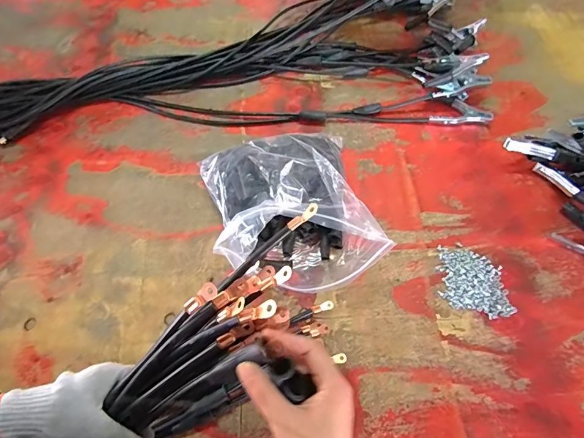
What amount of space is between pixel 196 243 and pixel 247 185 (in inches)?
5.92

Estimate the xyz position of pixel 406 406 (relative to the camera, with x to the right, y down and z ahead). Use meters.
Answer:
(0.173, 0.282, 0.523)

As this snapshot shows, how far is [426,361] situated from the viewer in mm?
551

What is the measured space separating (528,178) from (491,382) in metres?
0.411

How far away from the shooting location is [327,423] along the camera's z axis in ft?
0.888

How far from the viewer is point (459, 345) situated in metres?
0.563

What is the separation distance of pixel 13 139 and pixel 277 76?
2.033 feet

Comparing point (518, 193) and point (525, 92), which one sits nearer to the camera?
point (518, 193)

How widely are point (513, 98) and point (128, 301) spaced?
0.925 metres

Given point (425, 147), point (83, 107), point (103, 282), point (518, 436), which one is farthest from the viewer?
point (83, 107)

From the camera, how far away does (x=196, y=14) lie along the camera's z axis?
3.185 ft

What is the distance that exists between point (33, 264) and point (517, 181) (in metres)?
0.953

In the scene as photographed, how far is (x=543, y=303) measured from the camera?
1.927 feet

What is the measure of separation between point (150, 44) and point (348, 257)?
2.629 feet

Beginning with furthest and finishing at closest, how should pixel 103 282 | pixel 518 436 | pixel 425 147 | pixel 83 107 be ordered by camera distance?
pixel 83 107 > pixel 425 147 > pixel 103 282 > pixel 518 436

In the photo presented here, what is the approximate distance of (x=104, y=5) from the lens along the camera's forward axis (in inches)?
40.40

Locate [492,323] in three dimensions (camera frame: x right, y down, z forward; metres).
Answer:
(0.331, 0.172, 0.574)

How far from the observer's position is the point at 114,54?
2.969 ft

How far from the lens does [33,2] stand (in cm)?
103.7

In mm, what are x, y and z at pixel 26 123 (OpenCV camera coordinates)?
(-607, -218, 796)

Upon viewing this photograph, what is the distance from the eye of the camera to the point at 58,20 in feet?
3.325
